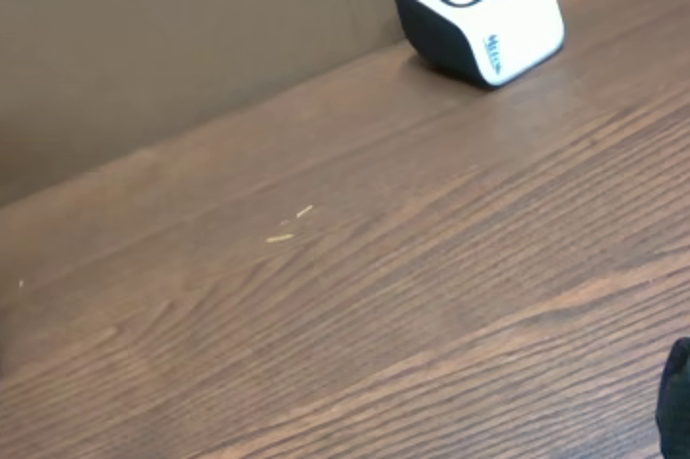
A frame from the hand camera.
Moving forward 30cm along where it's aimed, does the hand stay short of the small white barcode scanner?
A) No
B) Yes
B)
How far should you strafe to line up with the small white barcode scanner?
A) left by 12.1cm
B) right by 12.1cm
B)
